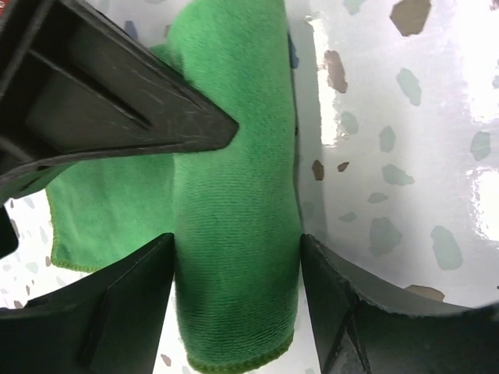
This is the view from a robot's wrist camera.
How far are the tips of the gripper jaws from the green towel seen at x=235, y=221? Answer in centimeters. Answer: Close to 2.9 cm.
